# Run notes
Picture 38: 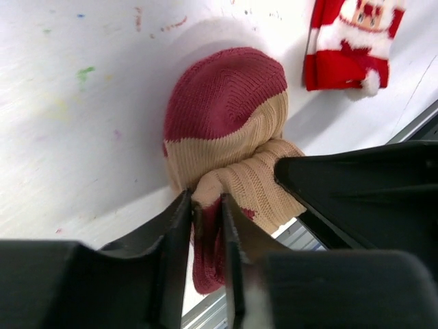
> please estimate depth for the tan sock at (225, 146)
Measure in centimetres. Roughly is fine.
15 cm.
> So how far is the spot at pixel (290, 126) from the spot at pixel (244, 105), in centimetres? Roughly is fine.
6 cm.
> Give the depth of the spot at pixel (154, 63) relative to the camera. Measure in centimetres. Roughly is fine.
12 cm.
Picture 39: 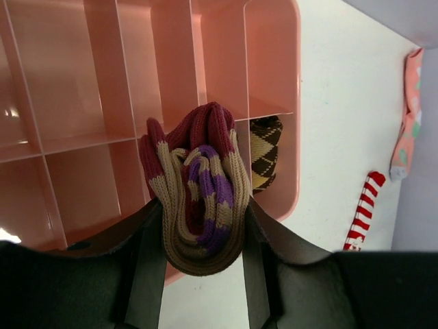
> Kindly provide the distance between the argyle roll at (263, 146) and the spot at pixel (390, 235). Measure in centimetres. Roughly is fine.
85 cm.
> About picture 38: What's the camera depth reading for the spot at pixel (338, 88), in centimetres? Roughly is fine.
18 cm.
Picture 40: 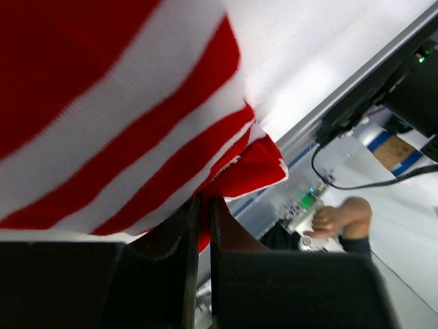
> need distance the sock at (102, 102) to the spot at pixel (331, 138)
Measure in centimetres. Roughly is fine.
25 cm.
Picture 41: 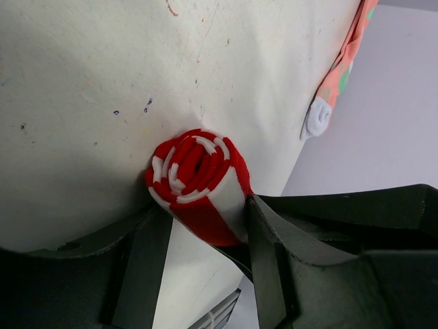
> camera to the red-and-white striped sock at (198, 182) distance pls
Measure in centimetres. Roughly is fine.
11 cm.
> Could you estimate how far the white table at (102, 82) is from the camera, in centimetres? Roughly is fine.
9 cm.
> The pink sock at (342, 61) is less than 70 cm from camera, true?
Yep.
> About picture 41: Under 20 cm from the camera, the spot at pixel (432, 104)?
Nope.
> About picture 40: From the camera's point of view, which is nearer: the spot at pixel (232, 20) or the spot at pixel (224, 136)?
The spot at pixel (232, 20).
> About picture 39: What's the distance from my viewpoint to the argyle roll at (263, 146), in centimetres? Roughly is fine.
28 cm.
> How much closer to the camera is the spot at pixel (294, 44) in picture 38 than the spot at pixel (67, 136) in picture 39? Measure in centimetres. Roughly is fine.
7 cm.
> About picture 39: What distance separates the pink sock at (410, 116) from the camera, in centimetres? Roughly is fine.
77 cm.
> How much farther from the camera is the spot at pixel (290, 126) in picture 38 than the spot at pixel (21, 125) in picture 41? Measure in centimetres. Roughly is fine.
13 cm.
